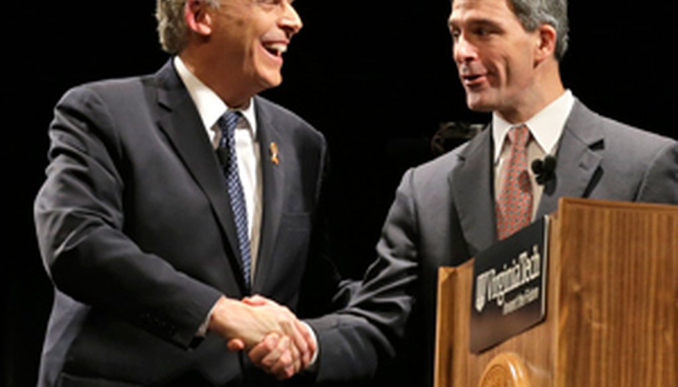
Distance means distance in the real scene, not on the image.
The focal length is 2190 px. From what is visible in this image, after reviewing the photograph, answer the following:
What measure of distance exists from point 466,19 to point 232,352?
103 centimetres

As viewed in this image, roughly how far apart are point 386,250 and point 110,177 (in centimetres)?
76

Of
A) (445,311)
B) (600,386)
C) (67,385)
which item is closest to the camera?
(600,386)

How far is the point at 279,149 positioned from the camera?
6.07m

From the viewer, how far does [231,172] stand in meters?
5.79

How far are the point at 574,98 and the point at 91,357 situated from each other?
1.36 metres

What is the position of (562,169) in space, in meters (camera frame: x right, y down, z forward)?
(0.51, -0.06, 5.02)

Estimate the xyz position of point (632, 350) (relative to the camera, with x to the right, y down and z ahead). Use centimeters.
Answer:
(48, 26, 361)

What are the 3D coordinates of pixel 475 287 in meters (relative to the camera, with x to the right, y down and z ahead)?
(0.26, 0.18, 4.22)

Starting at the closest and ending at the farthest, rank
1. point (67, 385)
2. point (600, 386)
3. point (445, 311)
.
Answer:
point (600, 386)
point (445, 311)
point (67, 385)

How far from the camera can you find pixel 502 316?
3969 millimetres

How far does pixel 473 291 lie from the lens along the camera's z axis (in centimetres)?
423

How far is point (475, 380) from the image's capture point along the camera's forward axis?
4199 mm

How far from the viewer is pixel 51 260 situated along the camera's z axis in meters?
5.29

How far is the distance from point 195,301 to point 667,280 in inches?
70.8

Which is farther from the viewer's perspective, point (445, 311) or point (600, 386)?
point (445, 311)

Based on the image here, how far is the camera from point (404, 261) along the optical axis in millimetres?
5559

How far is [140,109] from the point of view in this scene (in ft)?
18.8

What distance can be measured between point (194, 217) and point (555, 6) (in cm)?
107

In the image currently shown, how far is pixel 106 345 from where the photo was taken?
536cm

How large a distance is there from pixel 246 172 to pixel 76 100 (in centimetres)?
52

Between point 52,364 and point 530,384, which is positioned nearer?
point 530,384
